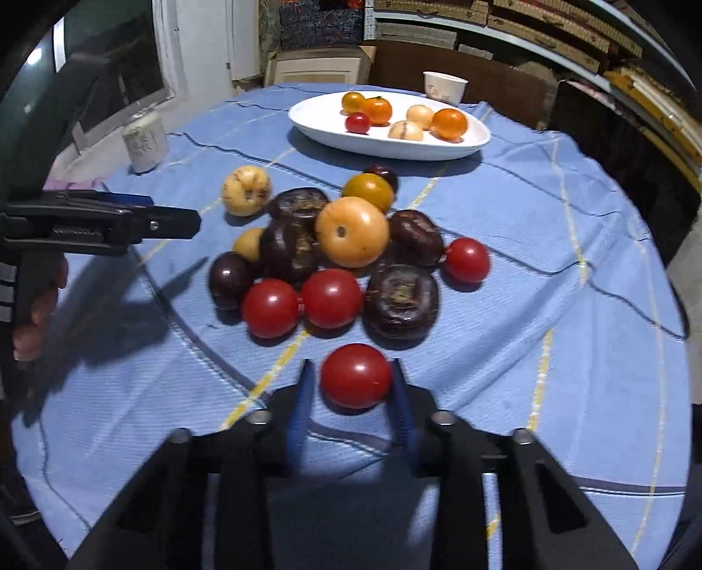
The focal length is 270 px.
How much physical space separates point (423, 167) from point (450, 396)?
0.23 metres

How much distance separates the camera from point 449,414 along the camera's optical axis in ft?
0.25

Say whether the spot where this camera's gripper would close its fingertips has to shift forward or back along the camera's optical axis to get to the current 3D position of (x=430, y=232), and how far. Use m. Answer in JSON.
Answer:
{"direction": "forward", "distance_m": 0.032}

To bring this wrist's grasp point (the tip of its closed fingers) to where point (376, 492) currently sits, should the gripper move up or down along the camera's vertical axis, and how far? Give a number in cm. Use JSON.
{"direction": "down", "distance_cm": 4.9}

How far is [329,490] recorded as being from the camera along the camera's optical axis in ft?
0.32

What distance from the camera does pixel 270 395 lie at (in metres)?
0.12

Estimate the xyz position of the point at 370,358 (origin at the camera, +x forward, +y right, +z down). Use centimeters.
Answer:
(11.0, 0.7, 2.4)

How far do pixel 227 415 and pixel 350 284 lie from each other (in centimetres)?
9.1

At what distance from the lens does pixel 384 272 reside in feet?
0.46

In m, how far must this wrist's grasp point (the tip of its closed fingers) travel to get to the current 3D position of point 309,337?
0.03

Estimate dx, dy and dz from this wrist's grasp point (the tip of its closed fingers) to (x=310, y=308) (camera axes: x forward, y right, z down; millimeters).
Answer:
(2, -22, -32)

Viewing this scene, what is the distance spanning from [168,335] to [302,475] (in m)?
0.12

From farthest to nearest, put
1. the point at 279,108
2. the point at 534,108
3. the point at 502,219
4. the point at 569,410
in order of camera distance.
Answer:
the point at 534,108
the point at 279,108
the point at 502,219
the point at 569,410

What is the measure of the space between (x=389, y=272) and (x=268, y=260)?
64 mm

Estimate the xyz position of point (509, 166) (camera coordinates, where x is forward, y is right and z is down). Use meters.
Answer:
(0.276, 0.202, -0.172)

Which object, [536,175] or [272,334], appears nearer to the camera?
[272,334]

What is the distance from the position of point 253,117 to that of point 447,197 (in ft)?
1.20

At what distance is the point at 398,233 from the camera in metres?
0.16

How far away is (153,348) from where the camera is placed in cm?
13.2

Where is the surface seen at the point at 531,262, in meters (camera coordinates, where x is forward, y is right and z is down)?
(0.180, 0.142, -0.029)

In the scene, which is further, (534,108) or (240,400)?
(534,108)

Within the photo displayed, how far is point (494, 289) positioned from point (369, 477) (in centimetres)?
13.7

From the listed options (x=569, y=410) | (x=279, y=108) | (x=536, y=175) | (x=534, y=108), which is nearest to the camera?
(x=569, y=410)

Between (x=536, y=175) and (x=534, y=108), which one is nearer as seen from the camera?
(x=536, y=175)

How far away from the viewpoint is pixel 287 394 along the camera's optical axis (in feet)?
0.29

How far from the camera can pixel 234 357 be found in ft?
0.44

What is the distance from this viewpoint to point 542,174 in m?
0.28
